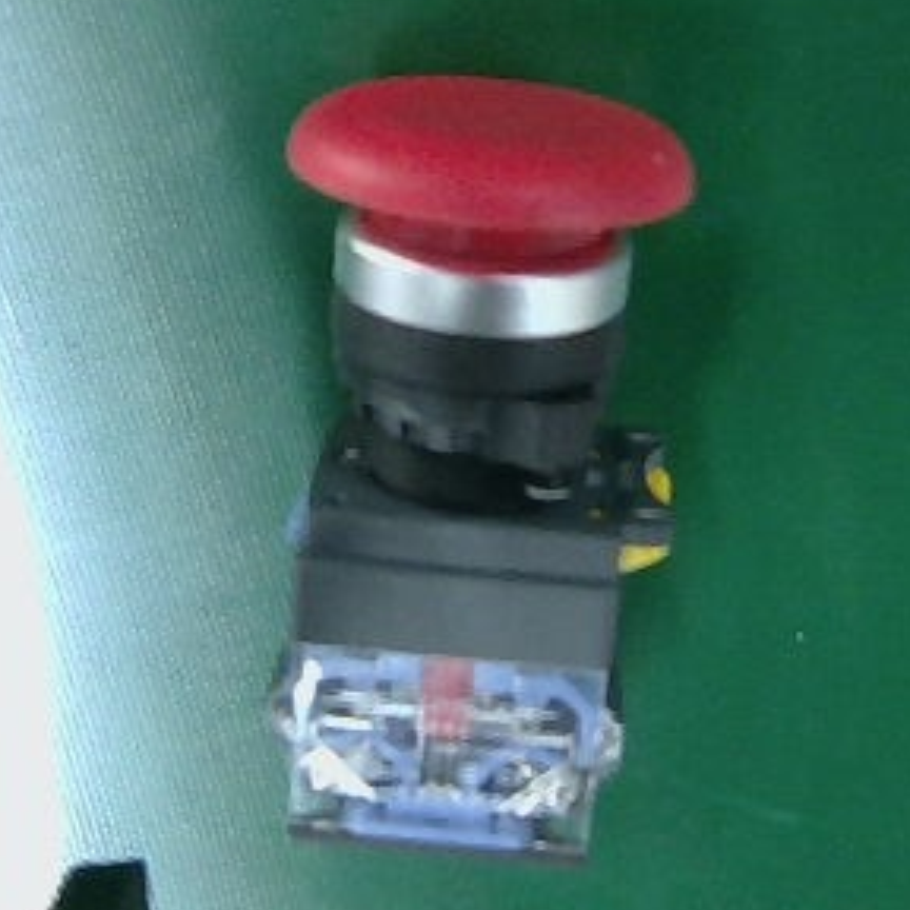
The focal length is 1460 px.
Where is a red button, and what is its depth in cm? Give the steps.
Location: (469, 172)
Endpoints: (295, 173), (693, 173)
Size in pixels = 693 − 295 = 398 px
True size ≈ 3.9 cm
Distance = focal length × true size / size in pixels = 1460 × 3.9 / 398 = 14.3 cm
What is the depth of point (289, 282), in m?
0.164
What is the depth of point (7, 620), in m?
0.176
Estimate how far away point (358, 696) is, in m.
0.152
